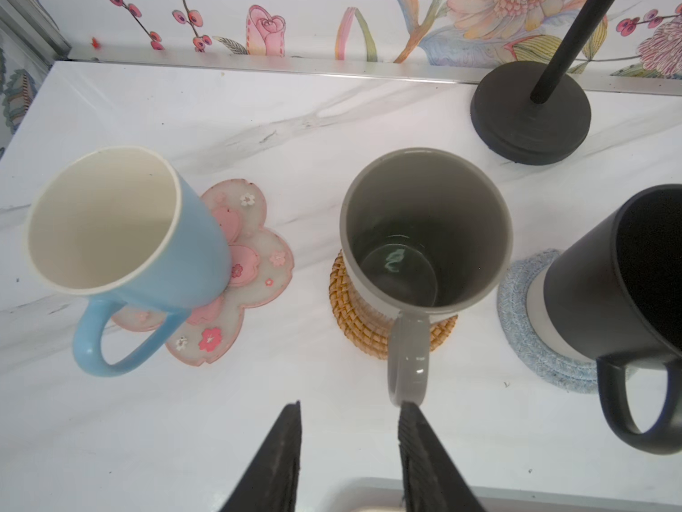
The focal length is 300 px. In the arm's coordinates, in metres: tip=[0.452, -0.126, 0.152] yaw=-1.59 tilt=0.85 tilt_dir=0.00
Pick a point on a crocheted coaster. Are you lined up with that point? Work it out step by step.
Crocheted coaster: at (518, 309)
Where the gripper would land if lowered straight down: (351, 399)
Gap right in the picture ≈ 0.134 m
Gap up in the picture ≈ 0.061 m
Picture right, in the arm's axes = (cos(yaw), sin(yaw)) = (cos(-1.59), sin(-1.59)) = (-0.019, -1.000)
Picture up, in the arm's axes = (-sin(yaw), cos(yaw)) = (1.000, -0.019)
Move = gap right × picture right + gap up × picture up = 0.134 × (-0.019, -1.000) + 0.061 × (1.000, -0.019) = (0.058, -0.135) m
Goal = tip + move = (0.452, -0.126) + (0.058, -0.135) = (0.510, -0.261) m
Distance to move = √(0.058² + (-0.135)²) = 0.147 m
Lined up (within 0.02 m)? 0.147 ≥ 0.02, so no
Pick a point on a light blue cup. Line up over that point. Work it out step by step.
Light blue cup: at (110, 221)
Where the gripper would land if lowered straight down: (351, 399)
Gap right in the picture ≈ -0.158 m
Gap up in the picture ≈ 0.104 m
Picture right, in the arm's axes = (cos(yaw), sin(yaw)) = (cos(-1.59), sin(-1.59)) = (-0.019, -1.000)
Picture up, in the arm's axes = (-sin(yaw), cos(yaw)) = (1.000, -0.019)
Move = gap right × picture right + gap up × picture up = -0.158 × (-0.019, -1.000) + 0.104 × (1.000, -0.019) = (0.107, 0.156) m
Goal = tip + move = (0.452, -0.126) + (0.107, 0.156) = (0.559, 0.030) m
Distance to move = √(0.107² + 0.156²) = 0.189 m
Lined up already (within 0.02 m)? 0.189 ≥ 0.02, so no
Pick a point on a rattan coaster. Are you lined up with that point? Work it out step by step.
Rattan coaster: at (347, 304)
Where the gripper would land if lowered straight down: (351, 399)
Gap right in the picture ≈ -0.002 m
Gap up in the picture ≈ 0.065 m
Picture right, in the arm's axes = (cos(yaw), sin(yaw)) = (cos(-1.59), sin(-1.59)) = (-0.019, -1.000)
Picture up, in the arm's axes = (-sin(yaw), cos(yaw)) = (1.000, -0.019)
Move = gap right × picture right + gap up × picture up = -0.002 × (-0.019, -1.000) + 0.065 × (1.000, -0.019) = (0.065, 0.001) m
Goal = tip + move = (0.452, -0.126) + (0.065, 0.001) = (0.517, -0.125) m
Distance to move = √(0.065² + 0.001²) = 0.065 m
Lined up (within 0.02 m)? 0.065 ≥ 0.02, so no
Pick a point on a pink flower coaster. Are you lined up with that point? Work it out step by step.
Pink flower coaster: at (260, 253)
Where the gripper would land if lowered straight down: (351, 399)
Gap right in the picture ≈ -0.079 m
Gap up in the picture ≈ 0.109 m
Picture right, in the arm's axes = (cos(yaw), sin(yaw)) = (cos(-1.59), sin(-1.59)) = (-0.019, -1.000)
Picture up, in the arm's axes = (-sin(yaw), cos(yaw)) = (1.000, -0.019)
Move = gap right × picture right + gap up × picture up = -0.079 × (-0.019, -1.000) + 0.109 × (1.000, -0.019) = (0.111, 0.077) m
Goal = tip + move = (0.452, -0.126) + (0.111, 0.077) = (0.563, -0.049) m
Distance to move = √(0.111² + 0.077²) = 0.135 m
Lined up (within 0.02 m)? 0.135 ≥ 0.02, so no
